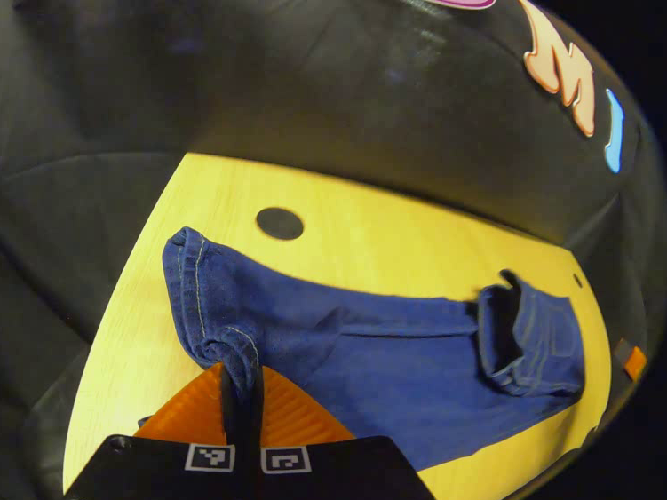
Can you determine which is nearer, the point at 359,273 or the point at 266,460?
the point at 266,460

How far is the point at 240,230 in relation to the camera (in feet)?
0.806

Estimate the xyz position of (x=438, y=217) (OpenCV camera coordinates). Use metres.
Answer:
(0.155, -0.052, 0.393)

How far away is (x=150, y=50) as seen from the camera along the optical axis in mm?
163

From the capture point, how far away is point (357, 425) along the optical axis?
148 mm

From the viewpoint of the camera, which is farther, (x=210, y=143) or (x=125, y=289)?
(x=210, y=143)

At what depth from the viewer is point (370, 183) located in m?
0.377

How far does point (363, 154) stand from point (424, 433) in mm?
326

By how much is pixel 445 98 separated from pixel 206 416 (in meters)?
0.357

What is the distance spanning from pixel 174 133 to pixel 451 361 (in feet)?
1.247

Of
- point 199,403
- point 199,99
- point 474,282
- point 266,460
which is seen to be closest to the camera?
point 266,460

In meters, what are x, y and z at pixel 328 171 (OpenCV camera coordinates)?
(-0.003, -0.113, 0.353)

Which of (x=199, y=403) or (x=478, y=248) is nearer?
(x=199, y=403)

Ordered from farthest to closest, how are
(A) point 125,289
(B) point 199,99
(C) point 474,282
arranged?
1. (C) point 474,282
2. (B) point 199,99
3. (A) point 125,289

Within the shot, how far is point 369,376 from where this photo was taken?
0.591 ft

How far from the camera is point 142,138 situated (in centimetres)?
24.3

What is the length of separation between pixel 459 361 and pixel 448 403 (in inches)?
1.88

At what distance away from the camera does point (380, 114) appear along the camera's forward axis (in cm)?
27.8

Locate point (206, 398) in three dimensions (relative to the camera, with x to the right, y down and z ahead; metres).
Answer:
(-0.045, 0.067, 0.089)

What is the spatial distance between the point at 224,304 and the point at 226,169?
21.6cm

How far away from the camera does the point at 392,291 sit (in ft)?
0.858

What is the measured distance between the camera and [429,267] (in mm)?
307

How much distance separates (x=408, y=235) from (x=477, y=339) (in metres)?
0.156
